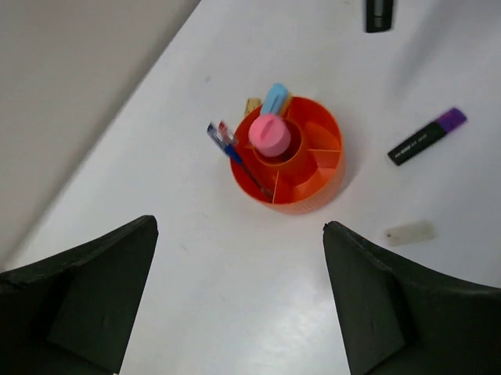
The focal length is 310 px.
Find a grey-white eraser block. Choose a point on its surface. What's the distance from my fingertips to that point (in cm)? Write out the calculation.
Where the fingertips would meet: pixel (238, 224), depth ≈ 14.9 cm
Grey-white eraser block: pixel (419, 230), depth ≈ 38.9 cm
Forward = object depth − fingertip depth = 38.9 − 14.9 = 24.0 cm
Right of the fingertips ≈ 22.2 cm
Down from the fingertips ≈ 3.5 cm
Total distance = √(forward² + right² + down²) = √(24.0² + 22.2² + 3.5²) = 32.9 cm
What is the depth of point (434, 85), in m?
0.43
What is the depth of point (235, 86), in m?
0.56
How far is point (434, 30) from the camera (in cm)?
45.5
